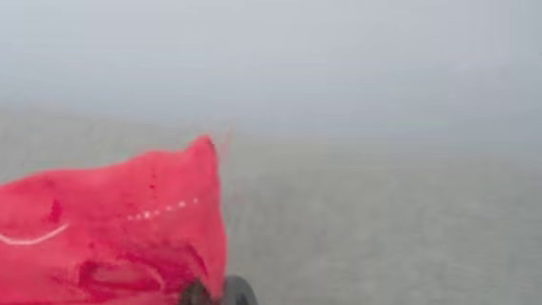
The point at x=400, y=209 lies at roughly 256mm from the camera.
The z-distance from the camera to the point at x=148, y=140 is 269mm.
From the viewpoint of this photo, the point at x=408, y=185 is 266mm away.
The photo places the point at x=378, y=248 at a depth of 240mm.
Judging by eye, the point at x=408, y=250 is 242mm from the camera.
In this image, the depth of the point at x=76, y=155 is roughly 257mm.
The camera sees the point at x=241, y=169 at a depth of 260mm.
